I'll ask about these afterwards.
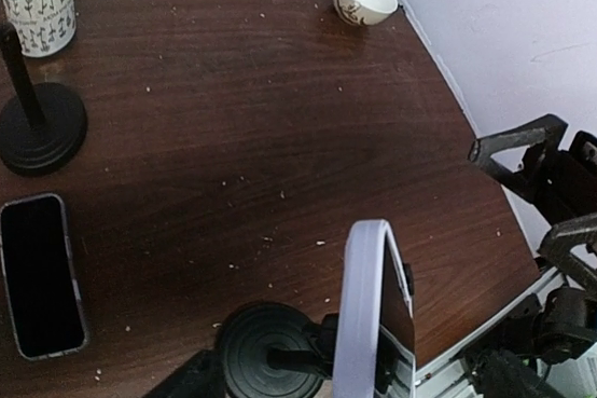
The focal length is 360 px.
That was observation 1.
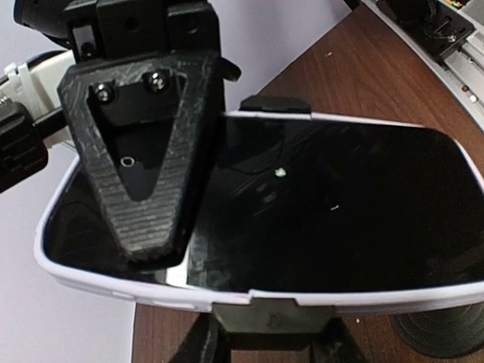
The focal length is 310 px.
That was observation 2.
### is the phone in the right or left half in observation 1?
Left

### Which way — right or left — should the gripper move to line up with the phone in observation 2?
Right

